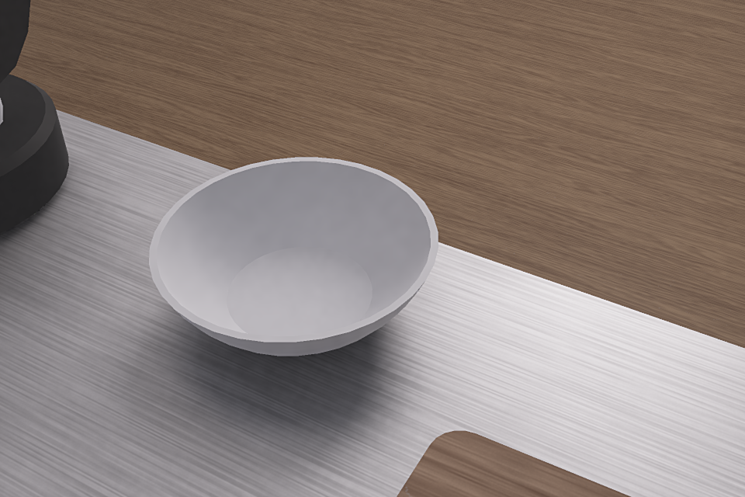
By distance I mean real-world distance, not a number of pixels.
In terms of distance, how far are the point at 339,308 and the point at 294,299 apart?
0.064 ft

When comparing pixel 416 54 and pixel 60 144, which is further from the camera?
pixel 416 54

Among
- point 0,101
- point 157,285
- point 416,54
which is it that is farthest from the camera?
point 416,54

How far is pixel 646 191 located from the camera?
1.612 m

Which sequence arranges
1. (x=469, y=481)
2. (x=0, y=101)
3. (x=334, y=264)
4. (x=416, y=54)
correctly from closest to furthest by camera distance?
(x=469, y=481) → (x=334, y=264) → (x=0, y=101) → (x=416, y=54)

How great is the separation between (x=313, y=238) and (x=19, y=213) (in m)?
0.136

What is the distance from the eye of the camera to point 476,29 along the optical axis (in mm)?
2063

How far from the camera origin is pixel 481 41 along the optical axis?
2021 mm

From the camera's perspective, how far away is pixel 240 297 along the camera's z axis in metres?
0.401

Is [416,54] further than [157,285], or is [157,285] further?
[416,54]

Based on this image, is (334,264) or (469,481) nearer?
(469,481)

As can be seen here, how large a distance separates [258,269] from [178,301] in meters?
0.054

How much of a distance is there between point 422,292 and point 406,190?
4.3 cm

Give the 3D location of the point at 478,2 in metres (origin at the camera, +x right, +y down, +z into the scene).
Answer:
(0.235, -0.545, 2.158)

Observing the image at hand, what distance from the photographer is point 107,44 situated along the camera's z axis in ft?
6.729

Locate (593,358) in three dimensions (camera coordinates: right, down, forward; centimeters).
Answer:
(8.5, 4.2, 37.6)

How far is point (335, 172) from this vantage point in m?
0.424

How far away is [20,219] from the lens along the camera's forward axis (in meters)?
0.443

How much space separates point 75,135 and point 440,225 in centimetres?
108.3

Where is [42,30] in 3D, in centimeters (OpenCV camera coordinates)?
(-71.5, -47.2, 210.7)

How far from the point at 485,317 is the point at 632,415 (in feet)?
0.234

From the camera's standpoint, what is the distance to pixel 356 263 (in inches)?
16.37

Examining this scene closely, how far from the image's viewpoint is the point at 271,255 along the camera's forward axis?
1.381 feet
